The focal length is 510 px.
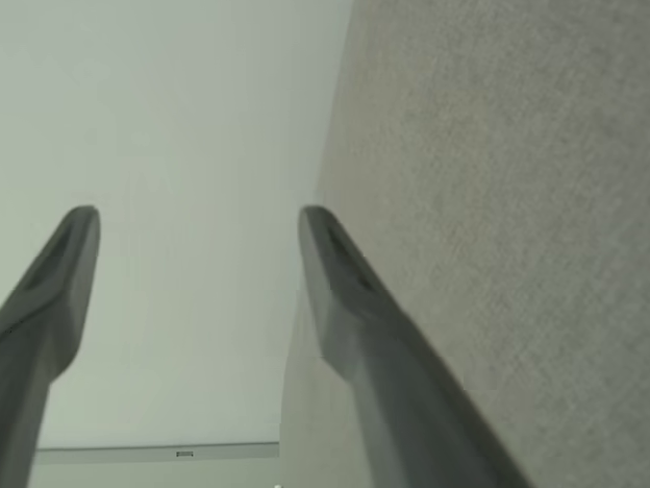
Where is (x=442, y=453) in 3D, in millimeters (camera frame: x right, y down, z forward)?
(14, 25, 69)

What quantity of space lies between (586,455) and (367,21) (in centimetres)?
27.1

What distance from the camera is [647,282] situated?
0.163 m

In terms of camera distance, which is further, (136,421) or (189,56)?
(136,421)

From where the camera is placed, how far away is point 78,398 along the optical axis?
965mm

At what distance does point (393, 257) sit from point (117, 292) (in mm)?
615

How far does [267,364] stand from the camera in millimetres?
992

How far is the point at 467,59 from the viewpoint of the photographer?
230 mm

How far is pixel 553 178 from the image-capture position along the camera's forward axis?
0.189m

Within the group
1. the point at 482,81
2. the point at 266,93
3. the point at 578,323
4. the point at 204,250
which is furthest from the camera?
the point at 204,250

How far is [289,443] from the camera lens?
2.071 feet

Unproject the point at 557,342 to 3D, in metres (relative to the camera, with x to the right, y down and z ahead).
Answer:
(0.075, 0.032, 0.195)

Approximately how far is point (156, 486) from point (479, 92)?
114.1cm

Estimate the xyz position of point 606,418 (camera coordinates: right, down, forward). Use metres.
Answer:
(0.083, 0.052, 0.181)

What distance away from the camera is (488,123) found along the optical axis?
0.719 ft

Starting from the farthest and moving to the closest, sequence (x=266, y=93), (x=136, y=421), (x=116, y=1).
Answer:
(x=136, y=421) > (x=266, y=93) > (x=116, y=1)

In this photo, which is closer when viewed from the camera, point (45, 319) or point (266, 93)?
point (45, 319)

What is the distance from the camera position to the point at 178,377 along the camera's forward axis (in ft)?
3.190

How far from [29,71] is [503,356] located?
1.854 ft

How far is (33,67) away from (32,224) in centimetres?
24.6

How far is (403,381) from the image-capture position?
7.7 cm

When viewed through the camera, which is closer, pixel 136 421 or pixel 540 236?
pixel 540 236

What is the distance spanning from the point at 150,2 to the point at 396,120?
1.204 feet
